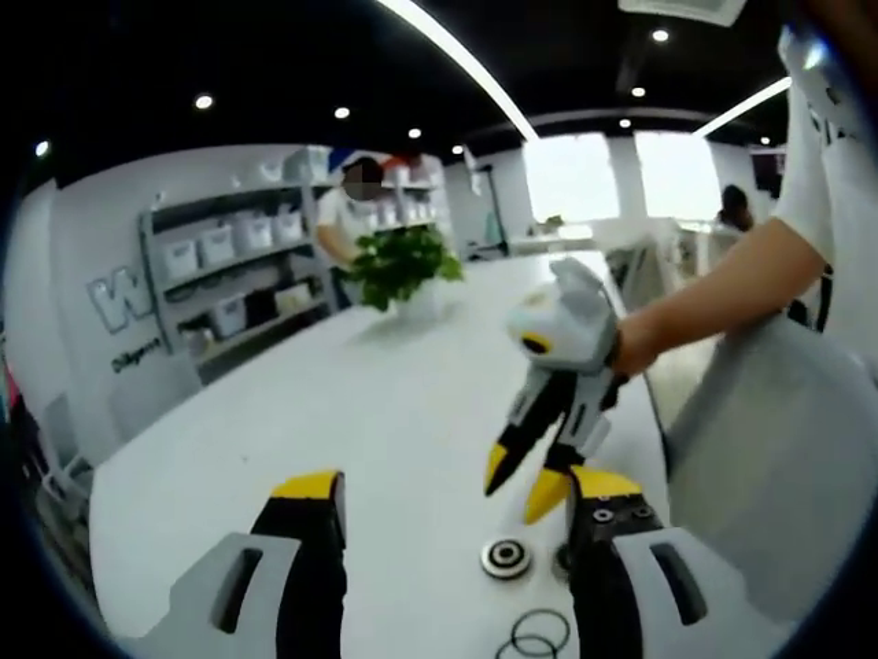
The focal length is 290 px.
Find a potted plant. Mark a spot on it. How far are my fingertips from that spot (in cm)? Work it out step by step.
Where the fingertips would meet: pixel (456, 473), depth: about 11.6 cm
Potted plant: pixel (401, 262), depth: about 78.1 cm
Forward = object depth - fingertip depth = 78.1 - 11.6 = 66.5 cm
Right of the fingertips: about -13.3 cm
Down from the fingertips: about -26.2 cm
Straight-line distance = sqrt(forward^2 + right^2 + down^2) = sqrt(66.5^2 + (-13.3)^2 + (-26.2)^2) = 72.7 cm
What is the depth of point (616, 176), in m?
3.799
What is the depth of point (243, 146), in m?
1.835
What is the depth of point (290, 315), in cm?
209.5
